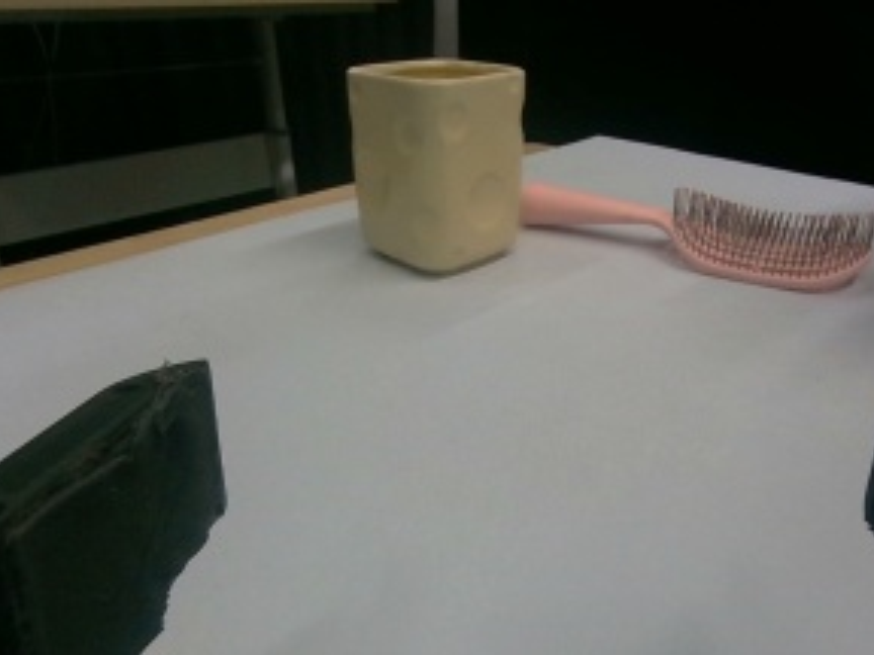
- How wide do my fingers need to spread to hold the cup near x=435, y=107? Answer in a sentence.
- The real width of the cup near x=435, y=107 is roughly 3.8 in.
